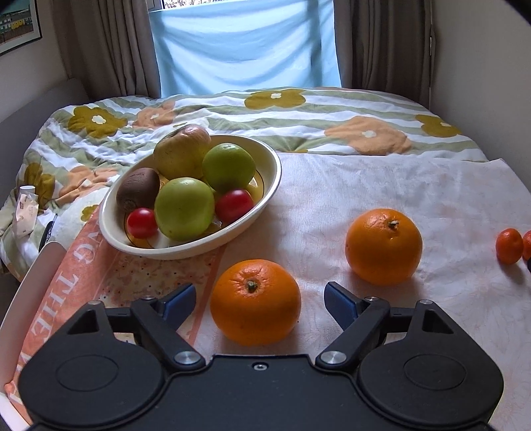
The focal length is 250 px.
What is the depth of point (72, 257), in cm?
21.6
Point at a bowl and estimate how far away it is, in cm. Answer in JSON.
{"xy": [266, 159], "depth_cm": 25.9}
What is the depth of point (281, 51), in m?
1.174
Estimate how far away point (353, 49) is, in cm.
102.9
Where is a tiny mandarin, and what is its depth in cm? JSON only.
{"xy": [255, 300], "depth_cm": 13.6}
